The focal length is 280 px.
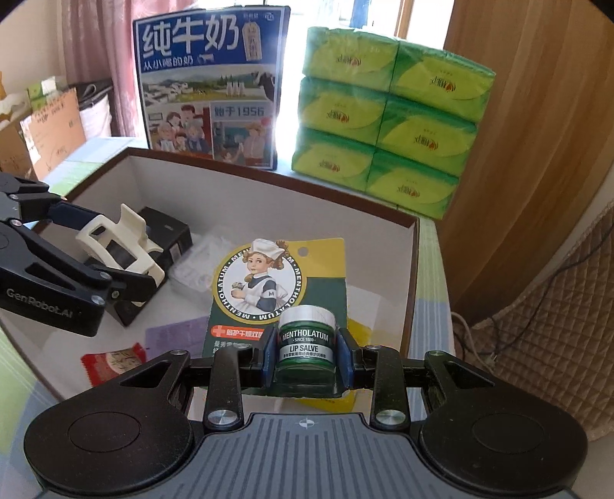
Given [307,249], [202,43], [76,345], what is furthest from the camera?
[202,43]

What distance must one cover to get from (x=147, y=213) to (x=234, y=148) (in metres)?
0.194

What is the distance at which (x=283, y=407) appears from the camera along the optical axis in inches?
9.18

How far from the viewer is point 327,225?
0.278 meters

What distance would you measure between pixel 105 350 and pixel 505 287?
930mm

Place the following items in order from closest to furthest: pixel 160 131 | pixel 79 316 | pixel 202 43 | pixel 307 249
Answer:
pixel 79 316 < pixel 307 249 < pixel 202 43 < pixel 160 131

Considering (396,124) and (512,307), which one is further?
(512,307)

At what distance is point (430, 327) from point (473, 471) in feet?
0.969

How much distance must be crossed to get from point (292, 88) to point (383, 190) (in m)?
0.215

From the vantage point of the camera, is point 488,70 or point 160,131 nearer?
point 488,70

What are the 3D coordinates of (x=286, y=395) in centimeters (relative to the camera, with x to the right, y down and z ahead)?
(-1.0, 6.7, 13.6)

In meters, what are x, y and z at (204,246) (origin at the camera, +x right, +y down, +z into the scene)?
(-0.117, -0.022, 0.318)

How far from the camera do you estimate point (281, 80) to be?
13.96 inches

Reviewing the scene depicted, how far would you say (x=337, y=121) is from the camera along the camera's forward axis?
0.391 m

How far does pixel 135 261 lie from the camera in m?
0.173

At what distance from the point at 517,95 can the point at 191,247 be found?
58.2 cm

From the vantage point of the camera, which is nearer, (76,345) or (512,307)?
(76,345)

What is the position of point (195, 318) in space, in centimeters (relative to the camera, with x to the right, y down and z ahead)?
(-11.6, 5.5, 28.3)

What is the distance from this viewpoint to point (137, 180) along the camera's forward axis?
31.7 cm

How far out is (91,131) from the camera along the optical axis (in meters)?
1.049

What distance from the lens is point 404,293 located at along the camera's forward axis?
0.208m

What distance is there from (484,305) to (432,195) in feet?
1.842

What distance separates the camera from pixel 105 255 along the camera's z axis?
0.552 feet
